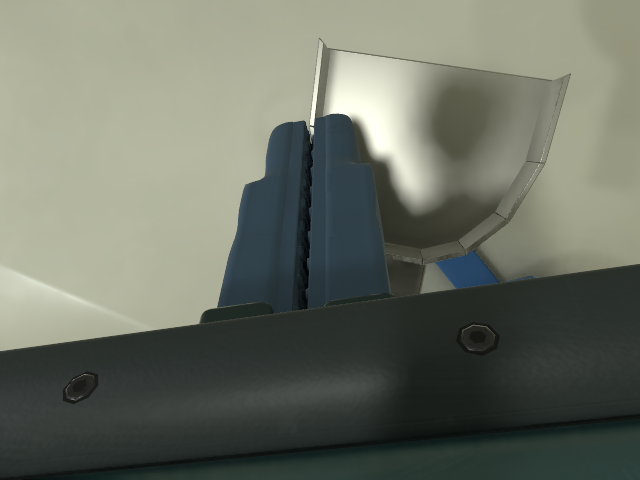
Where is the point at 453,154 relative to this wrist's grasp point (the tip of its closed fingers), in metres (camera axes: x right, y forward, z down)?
(0.042, 0.006, 0.001)

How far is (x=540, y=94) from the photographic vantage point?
15.1 centimetres

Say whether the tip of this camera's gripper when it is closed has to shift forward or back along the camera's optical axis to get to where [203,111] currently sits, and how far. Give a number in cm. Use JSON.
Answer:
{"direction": "forward", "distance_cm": 9.7}

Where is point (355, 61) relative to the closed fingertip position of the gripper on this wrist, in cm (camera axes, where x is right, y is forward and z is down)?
(1.2, 0.5, -2.8)

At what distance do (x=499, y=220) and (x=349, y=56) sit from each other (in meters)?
0.067

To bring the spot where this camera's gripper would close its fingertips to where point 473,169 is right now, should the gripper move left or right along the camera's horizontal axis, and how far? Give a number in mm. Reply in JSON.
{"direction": "right", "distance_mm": 48}

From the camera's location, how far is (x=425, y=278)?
249 millimetres

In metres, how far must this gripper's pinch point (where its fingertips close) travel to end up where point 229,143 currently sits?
0.109

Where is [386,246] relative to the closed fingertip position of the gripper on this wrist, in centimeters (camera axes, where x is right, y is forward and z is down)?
(2.2, 0.9, 2.9)

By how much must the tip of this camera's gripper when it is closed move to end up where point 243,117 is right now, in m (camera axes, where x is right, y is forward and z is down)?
(-0.036, 0.095, -0.032)

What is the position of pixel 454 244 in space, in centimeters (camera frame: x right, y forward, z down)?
(4.1, 15.7, 0.1)

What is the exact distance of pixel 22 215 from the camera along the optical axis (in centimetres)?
26.7

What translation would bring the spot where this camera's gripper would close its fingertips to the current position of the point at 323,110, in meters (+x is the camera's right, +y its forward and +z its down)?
(0.002, 0.009, -0.014)

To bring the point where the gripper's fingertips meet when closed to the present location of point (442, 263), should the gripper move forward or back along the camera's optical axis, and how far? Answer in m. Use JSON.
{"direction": "forward", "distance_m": 0.093}

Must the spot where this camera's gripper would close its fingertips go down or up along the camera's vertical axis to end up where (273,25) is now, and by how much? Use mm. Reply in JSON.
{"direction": "up", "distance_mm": 73}

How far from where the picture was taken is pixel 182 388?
6.3 cm

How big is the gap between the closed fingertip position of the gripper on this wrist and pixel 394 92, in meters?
0.030

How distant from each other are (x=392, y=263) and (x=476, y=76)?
0.204 ft

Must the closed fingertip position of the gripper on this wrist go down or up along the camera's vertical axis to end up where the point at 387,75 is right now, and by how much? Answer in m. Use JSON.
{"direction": "up", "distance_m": 0.023}

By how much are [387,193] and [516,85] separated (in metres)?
0.049
